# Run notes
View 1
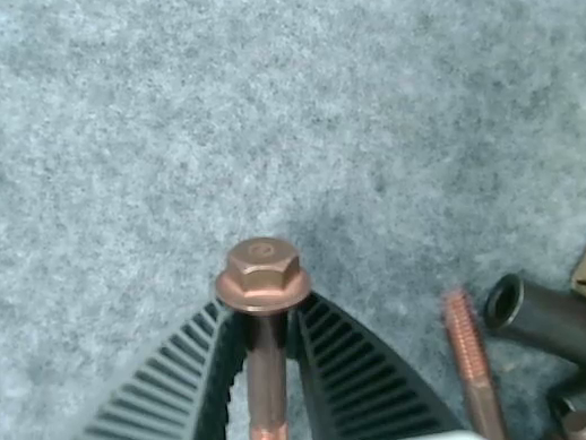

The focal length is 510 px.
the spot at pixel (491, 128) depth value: 15.9 cm
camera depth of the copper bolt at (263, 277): 11.2 cm
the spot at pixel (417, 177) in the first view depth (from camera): 15.6 cm
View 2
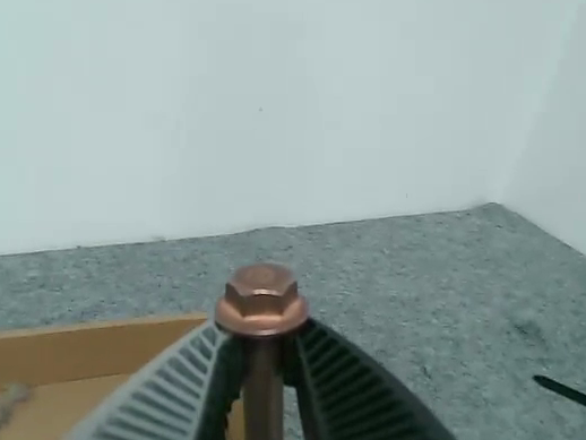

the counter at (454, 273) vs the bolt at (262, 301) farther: the counter
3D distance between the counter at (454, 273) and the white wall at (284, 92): 22.3 cm
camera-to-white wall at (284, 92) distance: 46.4 cm
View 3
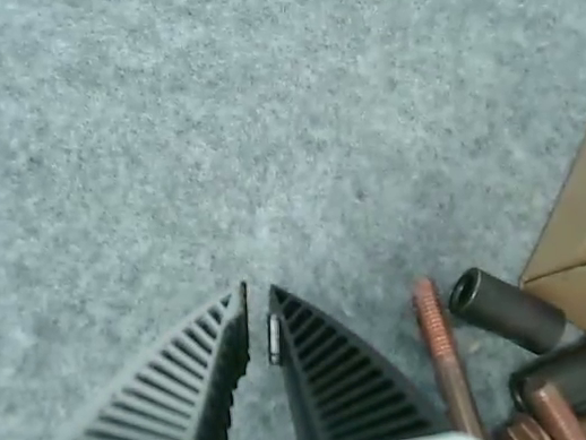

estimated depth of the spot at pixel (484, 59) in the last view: 21.3 cm
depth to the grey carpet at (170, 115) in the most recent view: 18.5 cm
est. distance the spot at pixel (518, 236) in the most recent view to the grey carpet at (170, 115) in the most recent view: 13.4 cm
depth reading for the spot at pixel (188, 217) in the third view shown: 17.1 cm
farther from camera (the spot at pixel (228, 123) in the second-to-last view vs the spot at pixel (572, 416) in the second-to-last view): the spot at pixel (228, 123) in the second-to-last view
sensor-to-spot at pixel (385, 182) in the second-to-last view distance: 56.0 cm
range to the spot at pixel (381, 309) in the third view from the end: 15.1 cm
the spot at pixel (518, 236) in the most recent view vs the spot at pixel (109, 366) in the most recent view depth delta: 3.5 cm
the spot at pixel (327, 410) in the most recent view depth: 8.8 cm
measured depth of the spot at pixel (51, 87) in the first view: 15.3 cm
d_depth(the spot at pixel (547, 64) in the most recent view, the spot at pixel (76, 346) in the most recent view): 6.5 cm
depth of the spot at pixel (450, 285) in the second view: 44.0 cm
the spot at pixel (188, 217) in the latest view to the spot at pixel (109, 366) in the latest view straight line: 5.2 cm
